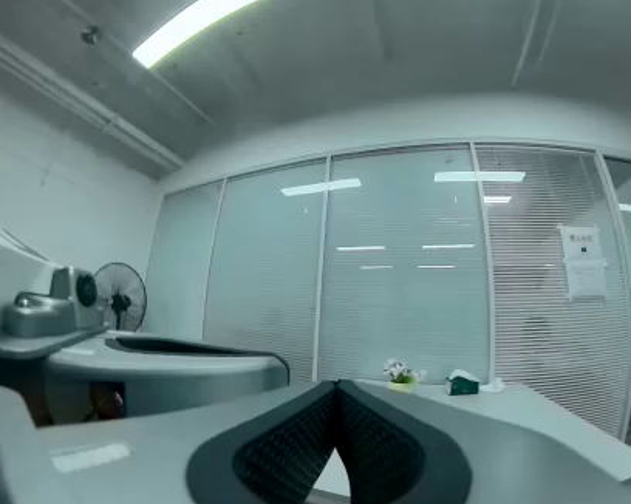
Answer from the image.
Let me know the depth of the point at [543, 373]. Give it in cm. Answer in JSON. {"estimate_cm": 86.2}
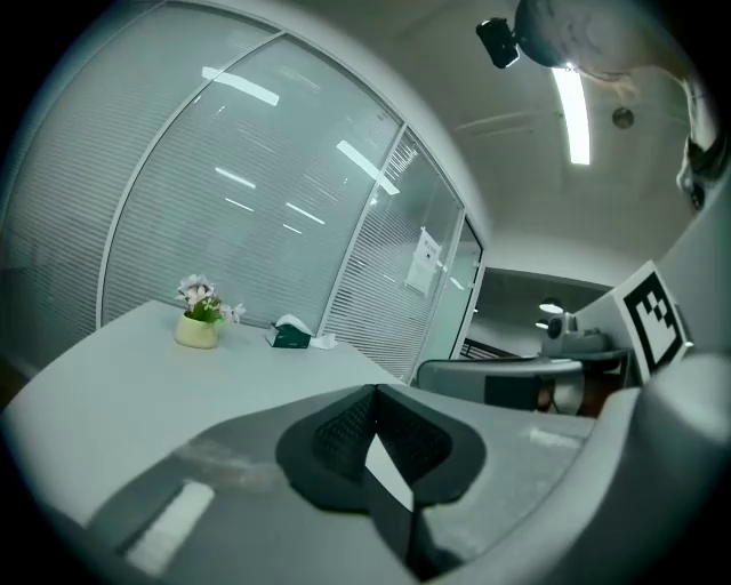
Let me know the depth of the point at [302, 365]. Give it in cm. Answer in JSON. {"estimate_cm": 53.0}
